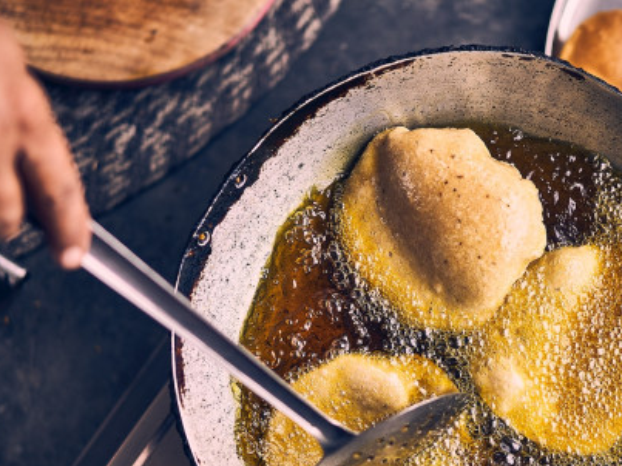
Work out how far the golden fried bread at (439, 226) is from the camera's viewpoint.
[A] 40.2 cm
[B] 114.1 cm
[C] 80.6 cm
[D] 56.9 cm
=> [D] 56.9 cm
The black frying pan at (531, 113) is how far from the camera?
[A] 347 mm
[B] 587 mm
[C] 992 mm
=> [B] 587 mm
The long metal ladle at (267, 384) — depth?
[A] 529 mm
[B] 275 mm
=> [A] 529 mm
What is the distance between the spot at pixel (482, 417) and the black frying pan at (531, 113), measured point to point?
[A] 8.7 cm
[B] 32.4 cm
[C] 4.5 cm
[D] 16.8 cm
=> [D] 16.8 cm
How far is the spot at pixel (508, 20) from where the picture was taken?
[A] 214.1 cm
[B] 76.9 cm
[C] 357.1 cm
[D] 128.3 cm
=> [B] 76.9 cm
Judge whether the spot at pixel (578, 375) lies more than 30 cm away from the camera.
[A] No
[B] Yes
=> [B] Yes
